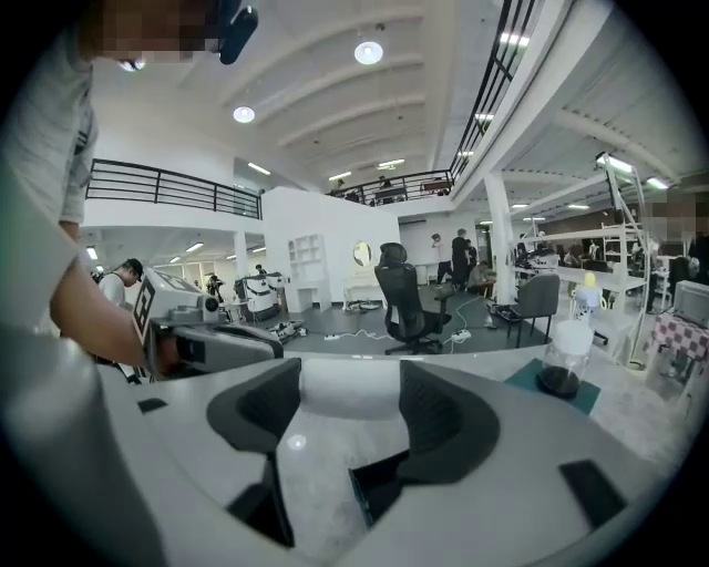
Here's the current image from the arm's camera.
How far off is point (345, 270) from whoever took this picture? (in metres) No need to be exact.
Around 4.0 meters
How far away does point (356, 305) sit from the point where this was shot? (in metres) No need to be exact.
Around 3.8 meters
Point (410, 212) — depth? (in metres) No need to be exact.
Around 4.7 meters
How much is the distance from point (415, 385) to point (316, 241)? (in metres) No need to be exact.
Around 4.3 meters
